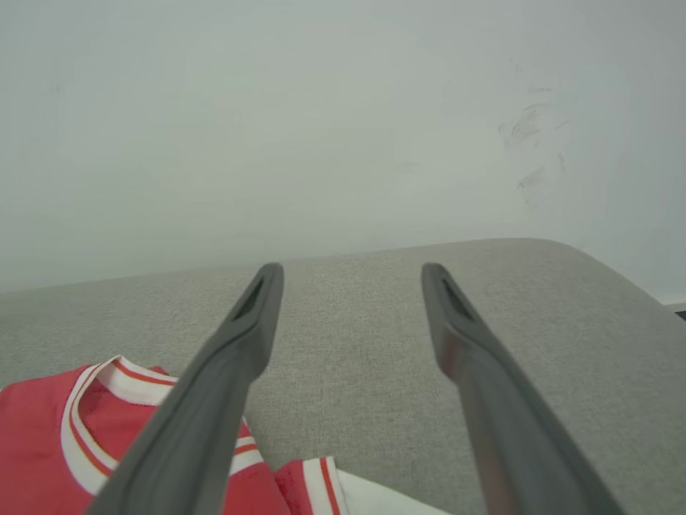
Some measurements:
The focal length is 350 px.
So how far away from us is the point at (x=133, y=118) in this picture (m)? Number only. 0.547
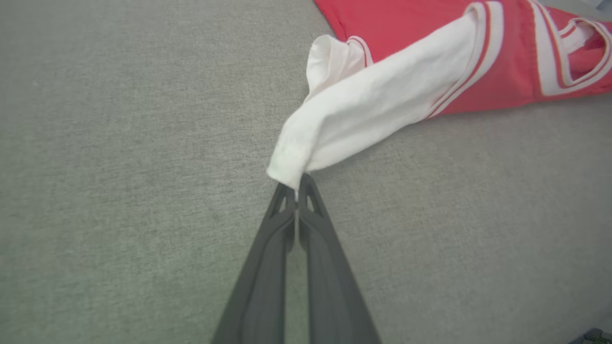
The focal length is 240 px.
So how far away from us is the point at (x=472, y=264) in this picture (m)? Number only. 0.134
